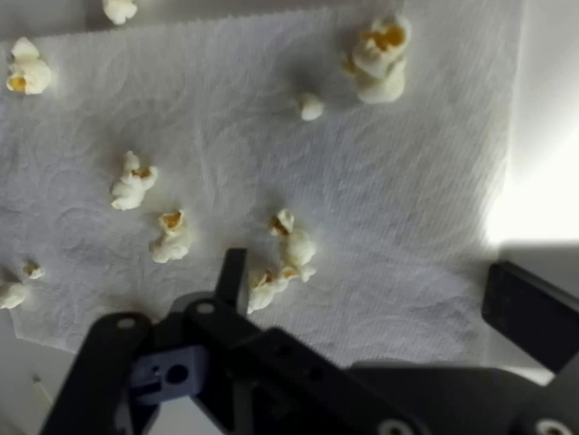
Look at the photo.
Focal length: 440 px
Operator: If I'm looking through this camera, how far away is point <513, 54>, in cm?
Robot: That's 12.2 centimetres.
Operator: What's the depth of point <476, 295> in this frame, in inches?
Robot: I'd say 6.1 inches.
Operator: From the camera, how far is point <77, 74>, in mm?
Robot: About 189 millimetres from the camera.
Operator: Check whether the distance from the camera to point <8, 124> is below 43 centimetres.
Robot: Yes
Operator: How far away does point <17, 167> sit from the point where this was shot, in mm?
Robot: 231 millimetres, roughly.
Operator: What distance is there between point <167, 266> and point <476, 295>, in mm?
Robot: 137 millimetres or so.
